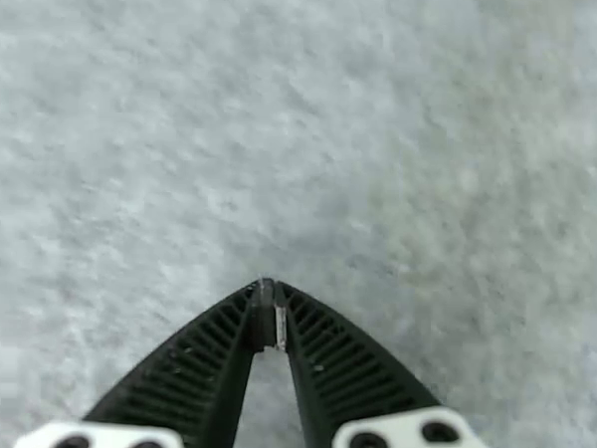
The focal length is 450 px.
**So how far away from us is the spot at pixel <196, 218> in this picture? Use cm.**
11.2

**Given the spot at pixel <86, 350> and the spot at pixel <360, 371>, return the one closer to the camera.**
spot at pixel <360, 371>

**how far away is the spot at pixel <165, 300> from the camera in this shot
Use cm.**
11.3

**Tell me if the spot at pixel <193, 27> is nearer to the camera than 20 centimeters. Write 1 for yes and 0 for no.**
1

